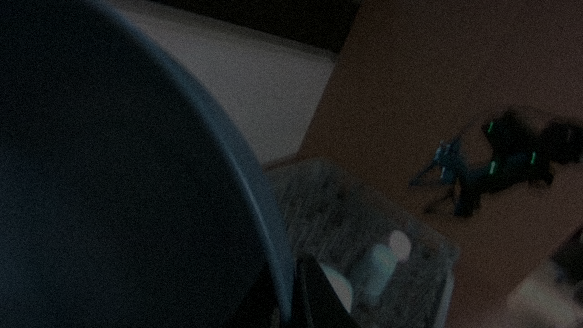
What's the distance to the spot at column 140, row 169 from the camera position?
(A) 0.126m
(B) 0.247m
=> A
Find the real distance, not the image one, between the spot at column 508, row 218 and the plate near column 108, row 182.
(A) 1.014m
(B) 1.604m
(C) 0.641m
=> A
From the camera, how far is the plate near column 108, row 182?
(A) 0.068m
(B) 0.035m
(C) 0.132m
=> C
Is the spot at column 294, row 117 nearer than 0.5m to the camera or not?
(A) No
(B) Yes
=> A
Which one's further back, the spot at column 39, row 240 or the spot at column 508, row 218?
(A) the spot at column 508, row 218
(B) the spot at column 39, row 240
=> A
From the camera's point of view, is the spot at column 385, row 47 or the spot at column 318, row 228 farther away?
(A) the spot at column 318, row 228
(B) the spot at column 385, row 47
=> B
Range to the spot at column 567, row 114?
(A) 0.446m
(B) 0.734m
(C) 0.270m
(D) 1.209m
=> B
